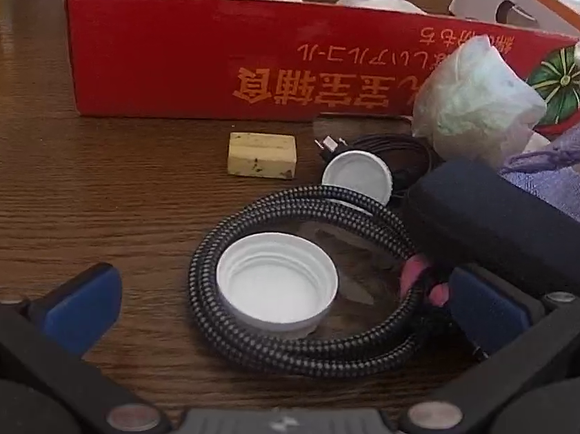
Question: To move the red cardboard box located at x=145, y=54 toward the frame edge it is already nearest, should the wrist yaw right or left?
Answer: right

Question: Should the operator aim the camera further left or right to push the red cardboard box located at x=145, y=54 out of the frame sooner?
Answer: right

